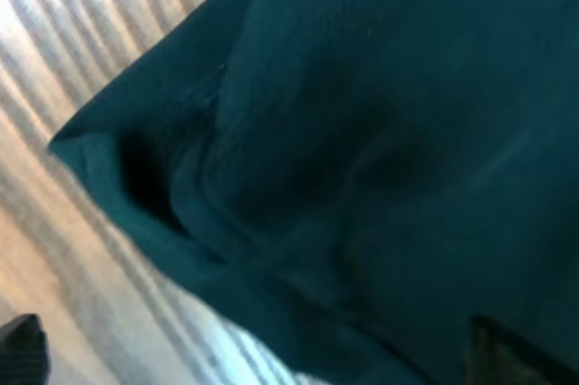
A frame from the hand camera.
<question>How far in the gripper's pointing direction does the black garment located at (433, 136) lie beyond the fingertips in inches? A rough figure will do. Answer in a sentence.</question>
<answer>The remaining forward travel before the fingers are even with the black garment located at (433, 136) is 2 inches.</answer>
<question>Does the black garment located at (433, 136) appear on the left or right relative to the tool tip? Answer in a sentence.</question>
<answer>Horizontally, the black garment located at (433, 136) is offset from the gripper to the right.</answer>
